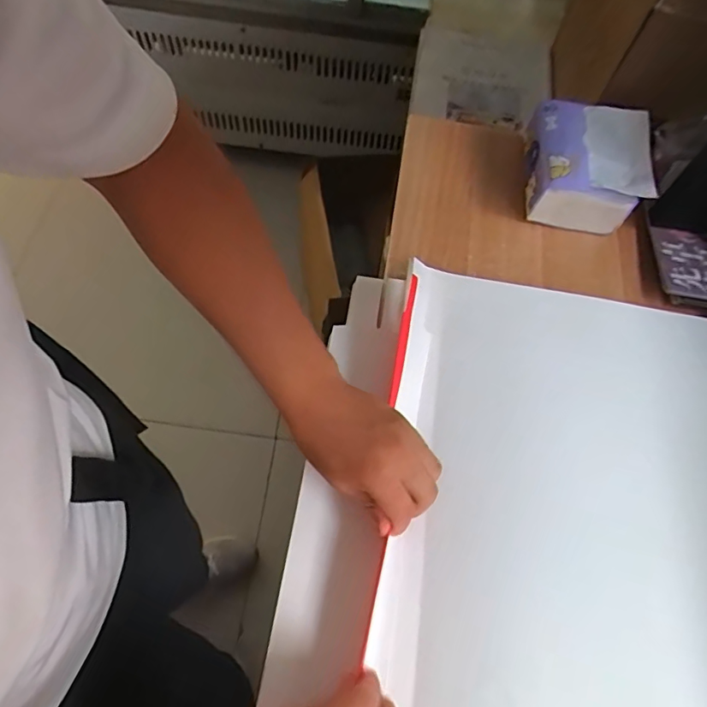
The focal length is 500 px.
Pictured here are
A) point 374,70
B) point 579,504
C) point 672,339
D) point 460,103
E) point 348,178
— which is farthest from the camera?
point 374,70

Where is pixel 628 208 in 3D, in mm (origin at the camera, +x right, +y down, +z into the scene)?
(283, -149, 512)

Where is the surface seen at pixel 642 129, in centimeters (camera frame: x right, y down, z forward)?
(30.5, -23.6, 52.6)

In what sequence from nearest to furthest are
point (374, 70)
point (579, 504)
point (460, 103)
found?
point (579, 504)
point (460, 103)
point (374, 70)

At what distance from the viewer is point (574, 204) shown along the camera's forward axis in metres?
0.518

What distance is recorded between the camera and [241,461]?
4.072 ft

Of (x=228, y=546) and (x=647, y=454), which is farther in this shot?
(x=228, y=546)

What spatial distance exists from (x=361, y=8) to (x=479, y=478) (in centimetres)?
103.0

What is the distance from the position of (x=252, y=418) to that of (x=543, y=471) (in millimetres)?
843

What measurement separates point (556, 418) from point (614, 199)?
0.778 ft

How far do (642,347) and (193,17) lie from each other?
123.9cm

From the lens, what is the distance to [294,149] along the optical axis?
1.515 m

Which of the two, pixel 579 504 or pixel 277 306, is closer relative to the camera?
pixel 277 306

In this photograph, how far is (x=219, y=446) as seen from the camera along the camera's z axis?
1246 millimetres

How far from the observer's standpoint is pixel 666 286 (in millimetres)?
510

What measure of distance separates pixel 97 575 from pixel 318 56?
1210 mm

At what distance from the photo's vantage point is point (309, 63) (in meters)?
1.217

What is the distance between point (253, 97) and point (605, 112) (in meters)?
1.074

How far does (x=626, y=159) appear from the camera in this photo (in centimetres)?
52.4

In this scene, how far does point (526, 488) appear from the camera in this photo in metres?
0.571

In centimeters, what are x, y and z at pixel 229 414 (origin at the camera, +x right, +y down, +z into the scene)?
(-31.4, 15.5, 126.3)

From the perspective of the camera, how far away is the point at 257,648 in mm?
1088
